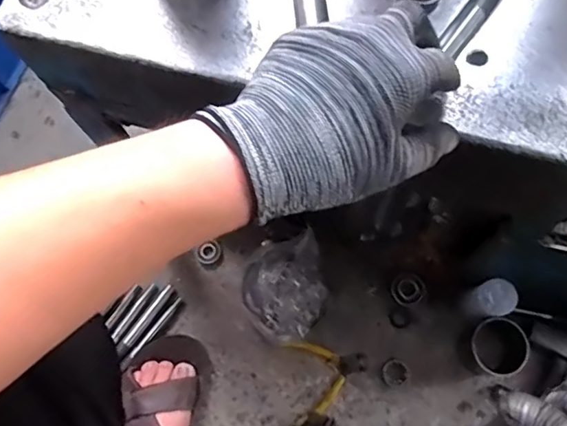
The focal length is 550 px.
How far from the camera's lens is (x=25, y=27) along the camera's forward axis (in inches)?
16.01

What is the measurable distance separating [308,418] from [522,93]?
1.690 ft

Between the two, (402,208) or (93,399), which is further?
(402,208)

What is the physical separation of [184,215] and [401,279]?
0.541m

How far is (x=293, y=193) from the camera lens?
280 millimetres

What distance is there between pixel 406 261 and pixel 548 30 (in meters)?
0.417

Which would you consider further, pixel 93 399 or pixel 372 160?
pixel 93 399

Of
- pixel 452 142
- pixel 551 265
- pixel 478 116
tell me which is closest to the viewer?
pixel 452 142

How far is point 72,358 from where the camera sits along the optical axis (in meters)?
0.367

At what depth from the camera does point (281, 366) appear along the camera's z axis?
748 mm

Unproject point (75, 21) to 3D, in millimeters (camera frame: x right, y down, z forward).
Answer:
(-151, -140, 414)

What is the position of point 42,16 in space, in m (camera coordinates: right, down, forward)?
(-0.173, -0.142, 0.411)

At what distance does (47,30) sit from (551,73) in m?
0.365

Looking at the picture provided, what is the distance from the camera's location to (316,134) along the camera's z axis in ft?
0.910

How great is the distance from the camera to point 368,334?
0.757 m

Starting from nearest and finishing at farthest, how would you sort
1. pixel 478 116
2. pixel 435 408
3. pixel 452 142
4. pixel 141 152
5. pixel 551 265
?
pixel 141 152, pixel 452 142, pixel 478 116, pixel 551 265, pixel 435 408

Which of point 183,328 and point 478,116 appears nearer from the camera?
point 478,116

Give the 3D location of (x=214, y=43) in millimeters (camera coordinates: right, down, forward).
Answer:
(-49, -121, 397)

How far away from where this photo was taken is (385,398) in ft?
2.402

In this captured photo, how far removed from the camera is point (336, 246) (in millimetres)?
786

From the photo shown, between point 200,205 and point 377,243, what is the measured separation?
1.738 feet

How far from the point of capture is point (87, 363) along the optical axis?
0.376 m

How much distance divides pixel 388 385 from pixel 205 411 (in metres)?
0.243
